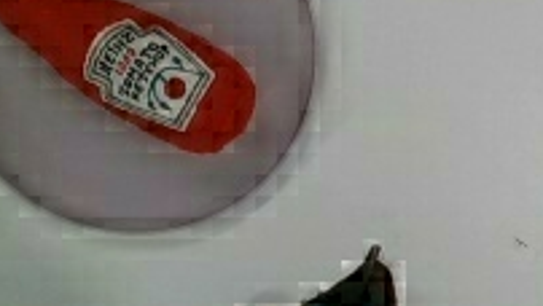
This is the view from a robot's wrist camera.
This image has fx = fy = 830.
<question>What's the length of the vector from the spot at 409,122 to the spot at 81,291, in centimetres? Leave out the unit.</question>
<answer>22.8</answer>
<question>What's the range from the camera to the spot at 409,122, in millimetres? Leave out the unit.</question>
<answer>509</answer>
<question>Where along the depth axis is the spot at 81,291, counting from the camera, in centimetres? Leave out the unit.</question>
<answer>52.6</answer>
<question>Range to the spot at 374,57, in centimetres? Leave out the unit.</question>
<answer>51.1</answer>
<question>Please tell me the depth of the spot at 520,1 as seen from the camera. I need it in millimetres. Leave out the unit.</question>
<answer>503</answer>
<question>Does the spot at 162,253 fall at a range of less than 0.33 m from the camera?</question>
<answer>no</answer>
